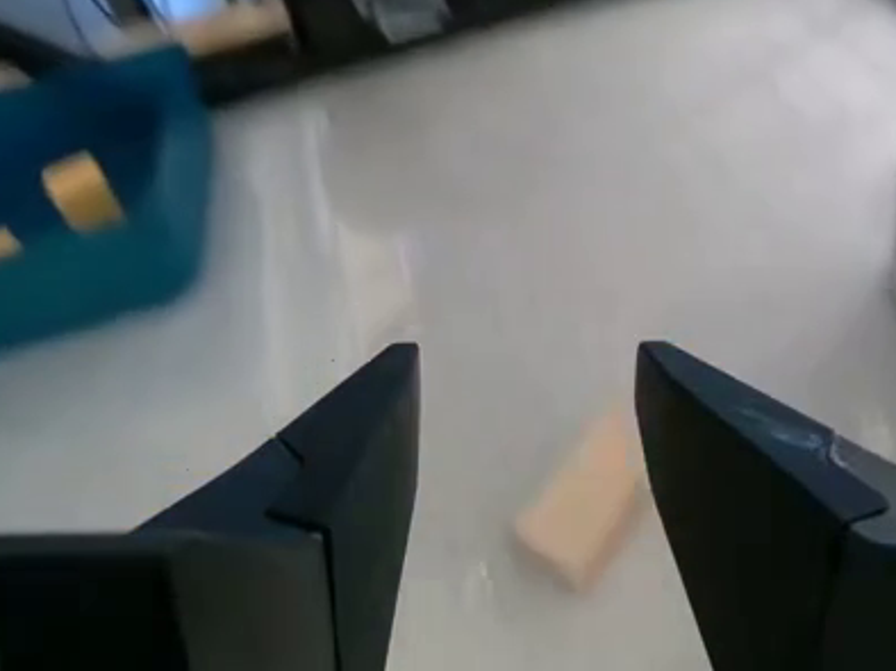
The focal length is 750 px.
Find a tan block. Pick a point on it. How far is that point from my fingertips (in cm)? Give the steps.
Where the fingertips would meet: pixel (548, 386), depth ≈ 10.9 cm
Tan block: pixel (574, 526), depth ≈ 25.9 cm
Ahead = object depth - fingertip depth = 25.9 - 10.9 = 15.0 cm
Right of the fingertips ≈ 2.4 cm
Down from the fingertips ≈ 7.5 cm
Straight-line distance = sqrt(ahead^2 + right^2 + down^2) = sqrt(15.0^2 + 2.4^2 + 7.5^2) = 16.9 cm
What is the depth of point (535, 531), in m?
0.26
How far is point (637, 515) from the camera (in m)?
0.27
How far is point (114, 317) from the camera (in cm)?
39.6
